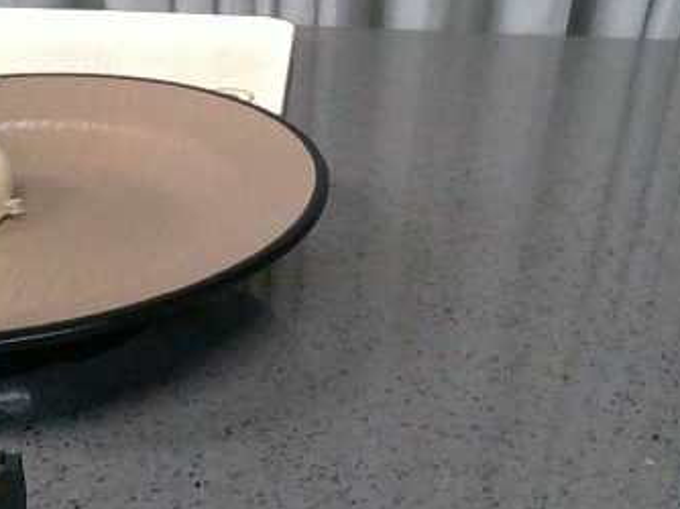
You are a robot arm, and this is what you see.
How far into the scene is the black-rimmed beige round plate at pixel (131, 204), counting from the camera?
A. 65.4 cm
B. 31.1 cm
B
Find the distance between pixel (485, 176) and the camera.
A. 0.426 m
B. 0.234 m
A
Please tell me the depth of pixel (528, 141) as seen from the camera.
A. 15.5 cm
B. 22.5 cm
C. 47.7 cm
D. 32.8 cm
C
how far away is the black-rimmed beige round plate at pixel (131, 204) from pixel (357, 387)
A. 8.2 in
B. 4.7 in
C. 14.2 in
B
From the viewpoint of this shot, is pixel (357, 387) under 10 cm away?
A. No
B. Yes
A
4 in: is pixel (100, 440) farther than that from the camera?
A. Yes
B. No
A
